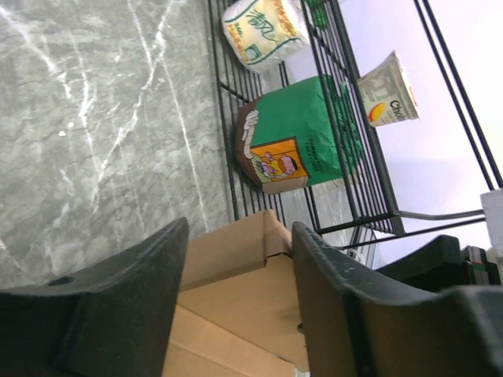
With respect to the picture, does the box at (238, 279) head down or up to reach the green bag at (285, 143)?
up
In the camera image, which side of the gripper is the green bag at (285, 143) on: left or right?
right
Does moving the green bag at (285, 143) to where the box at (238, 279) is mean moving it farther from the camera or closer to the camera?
closer
